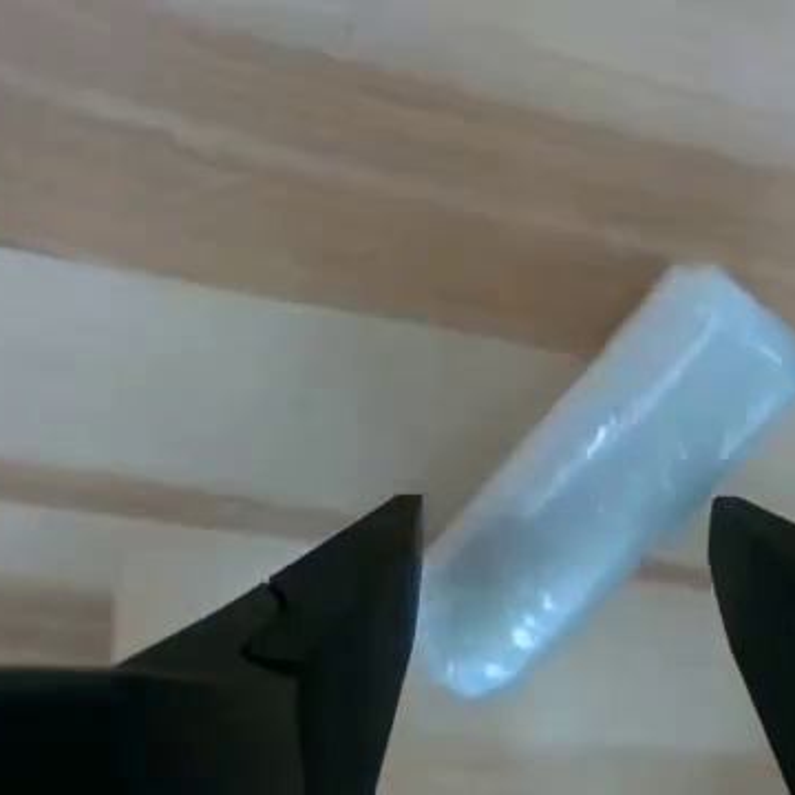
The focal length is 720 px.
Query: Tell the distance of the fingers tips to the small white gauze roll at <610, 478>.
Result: Estimated at 1.2 cm.
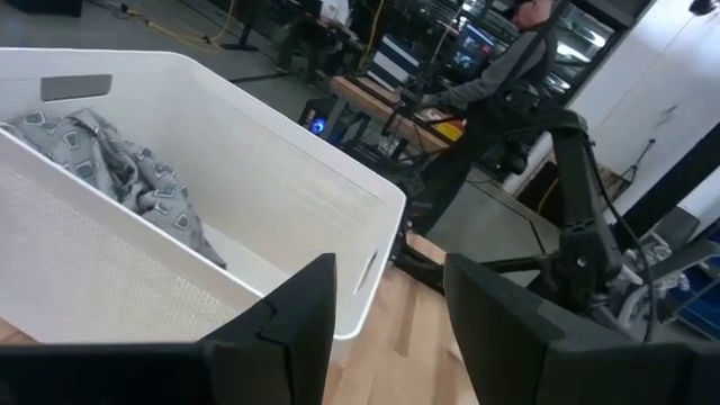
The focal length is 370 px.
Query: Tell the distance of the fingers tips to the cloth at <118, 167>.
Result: Estimated at 35.8 cm.
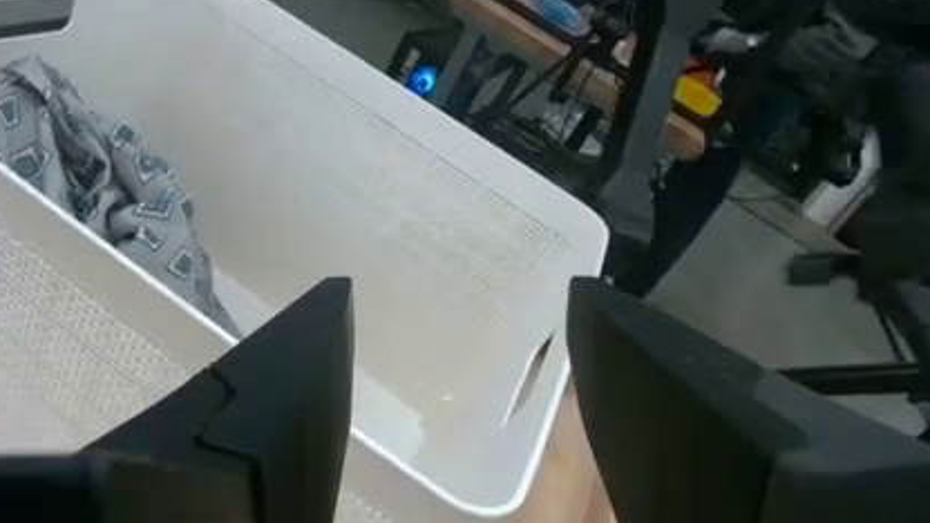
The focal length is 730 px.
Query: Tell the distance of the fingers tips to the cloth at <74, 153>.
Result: Estimated at 34.5 cm.
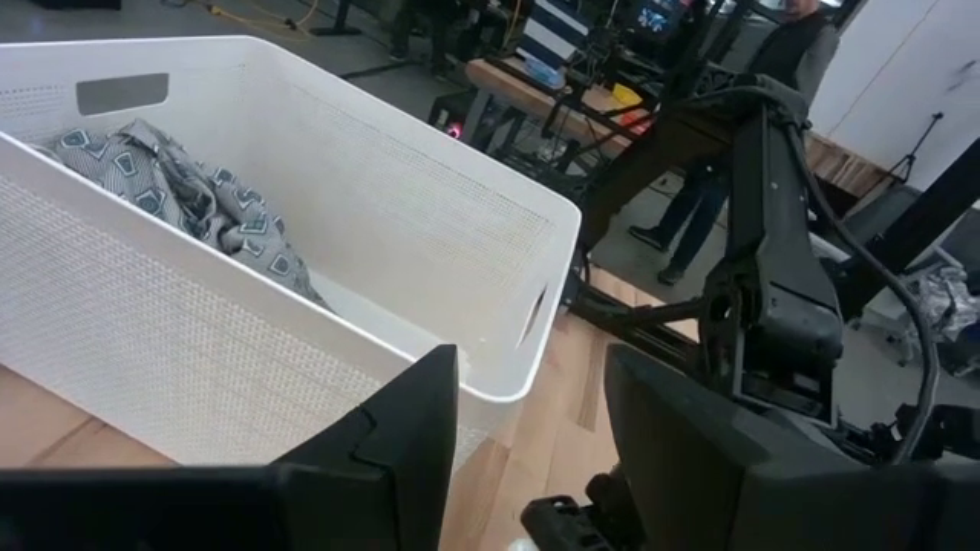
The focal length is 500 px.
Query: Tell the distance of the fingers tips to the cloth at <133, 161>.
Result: Estimated at 35.9 cm.
